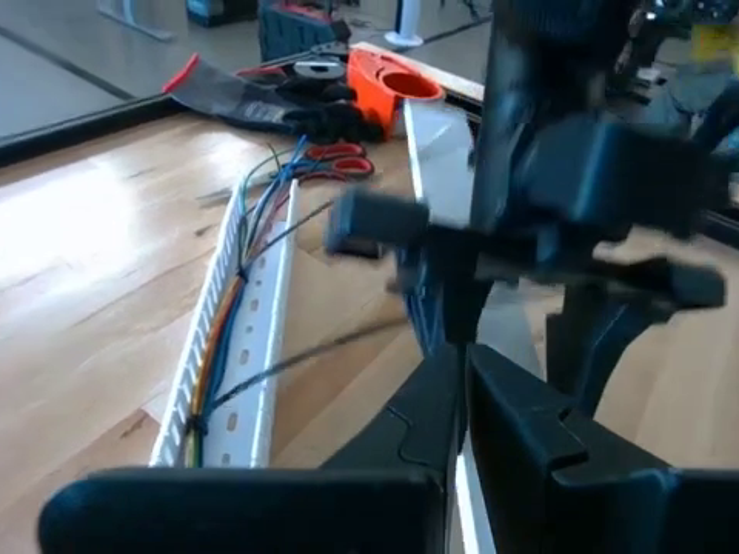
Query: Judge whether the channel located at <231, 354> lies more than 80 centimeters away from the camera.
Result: nope
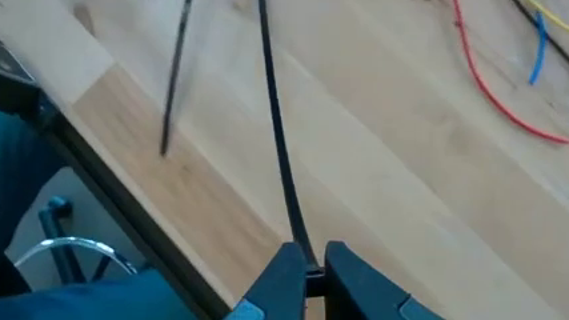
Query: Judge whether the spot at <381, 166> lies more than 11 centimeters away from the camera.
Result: yep
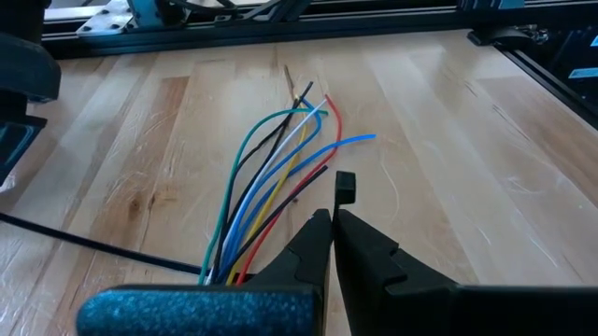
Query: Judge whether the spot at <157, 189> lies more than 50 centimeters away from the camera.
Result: nope
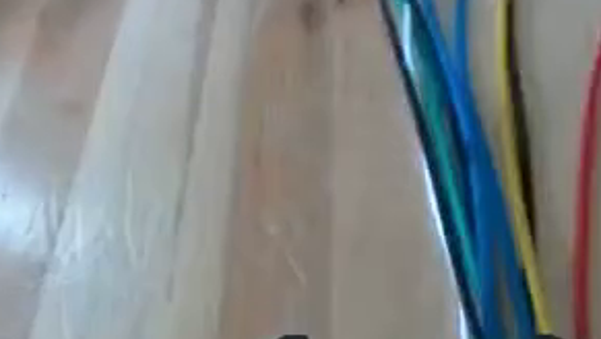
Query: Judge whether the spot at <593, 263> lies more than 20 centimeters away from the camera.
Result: nope
